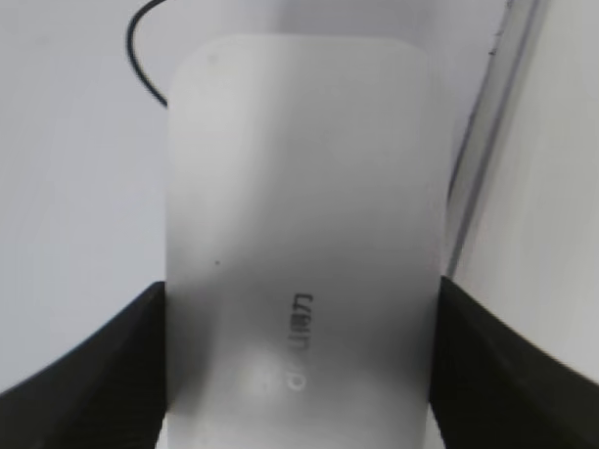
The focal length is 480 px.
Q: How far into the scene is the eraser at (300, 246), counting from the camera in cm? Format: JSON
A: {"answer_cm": 10.4}
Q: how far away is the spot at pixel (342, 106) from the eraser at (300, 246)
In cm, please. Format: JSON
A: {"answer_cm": 3.1}
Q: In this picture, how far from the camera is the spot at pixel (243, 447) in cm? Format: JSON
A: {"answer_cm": 11.0}
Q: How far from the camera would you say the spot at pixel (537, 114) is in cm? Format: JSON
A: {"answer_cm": 23.4}
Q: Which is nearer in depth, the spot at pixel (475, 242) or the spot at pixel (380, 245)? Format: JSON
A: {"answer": "spot at pixel (380, 245)"}
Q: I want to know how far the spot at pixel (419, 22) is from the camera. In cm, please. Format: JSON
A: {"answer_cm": 22.7}
